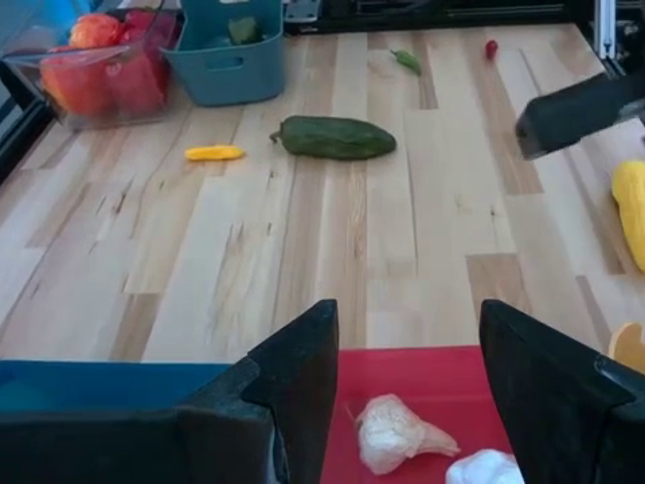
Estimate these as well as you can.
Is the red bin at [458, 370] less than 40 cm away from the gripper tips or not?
yes
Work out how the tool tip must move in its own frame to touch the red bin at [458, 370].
4.5 cm to the right, 11.2 cm down, 13.5 cm forward
